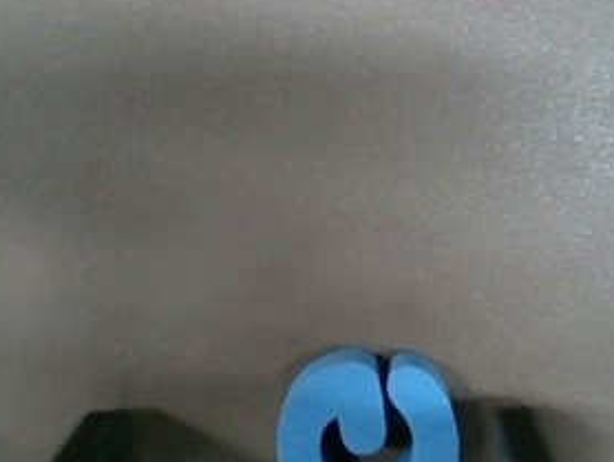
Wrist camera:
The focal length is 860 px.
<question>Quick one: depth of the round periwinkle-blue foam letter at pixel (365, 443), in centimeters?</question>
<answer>The depth of the round periwinkle-blue foam letter at pixel (365, 443) is 14.7 cm.</answer>
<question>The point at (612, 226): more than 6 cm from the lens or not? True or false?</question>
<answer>true</answer>
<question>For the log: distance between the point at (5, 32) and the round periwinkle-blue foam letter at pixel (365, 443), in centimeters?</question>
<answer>Measured in 3D, the distance from the point at (5, 32) to the round periwinkle-blue foam letter at pixel (365, 443) is 9.4 cm.</answer>
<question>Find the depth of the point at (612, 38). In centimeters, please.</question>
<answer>The z-distance from the camera to the point at (612, 38) is 14.1 cm.</answer>
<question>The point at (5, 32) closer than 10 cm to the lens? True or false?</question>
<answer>false</answer>
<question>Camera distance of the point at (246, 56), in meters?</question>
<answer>The range from the camera to the point at (246, 56) is 0.147 m.</answer>
